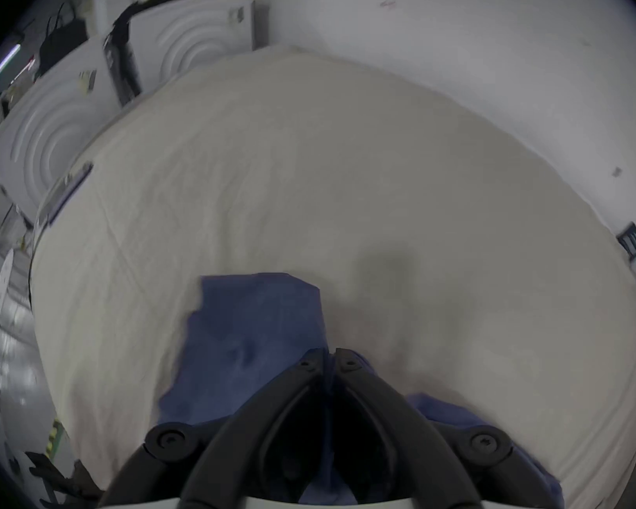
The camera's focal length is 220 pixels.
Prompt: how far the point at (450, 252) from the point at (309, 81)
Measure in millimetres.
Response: 525mm

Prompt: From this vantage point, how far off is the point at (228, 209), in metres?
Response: 0.224m

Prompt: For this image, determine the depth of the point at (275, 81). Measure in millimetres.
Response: 442mm

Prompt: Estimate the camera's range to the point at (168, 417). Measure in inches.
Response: 4.8in

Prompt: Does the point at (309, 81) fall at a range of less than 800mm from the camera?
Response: yes

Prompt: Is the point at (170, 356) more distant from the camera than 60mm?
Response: yes

